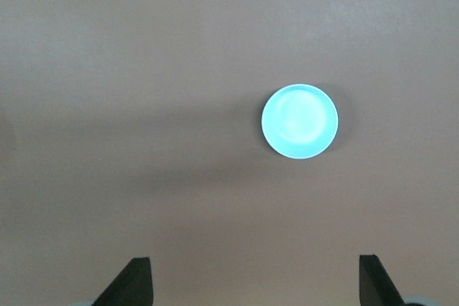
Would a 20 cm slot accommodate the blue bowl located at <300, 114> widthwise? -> yes
